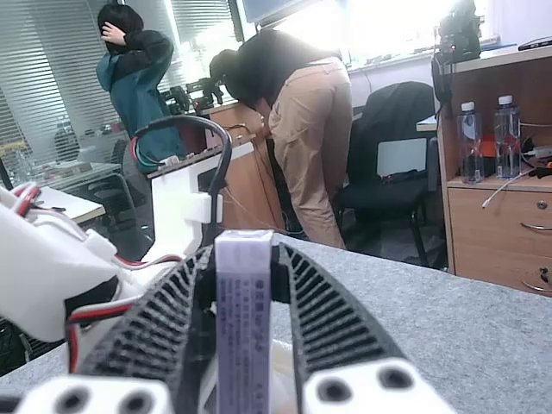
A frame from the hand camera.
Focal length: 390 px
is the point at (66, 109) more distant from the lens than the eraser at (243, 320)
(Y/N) Y.
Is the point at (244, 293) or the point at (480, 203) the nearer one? The point at (244, 293).
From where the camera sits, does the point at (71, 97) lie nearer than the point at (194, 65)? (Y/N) Y.
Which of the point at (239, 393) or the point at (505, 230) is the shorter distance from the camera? The point at (239, 393).
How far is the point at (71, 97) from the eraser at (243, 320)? 112.9 inches.
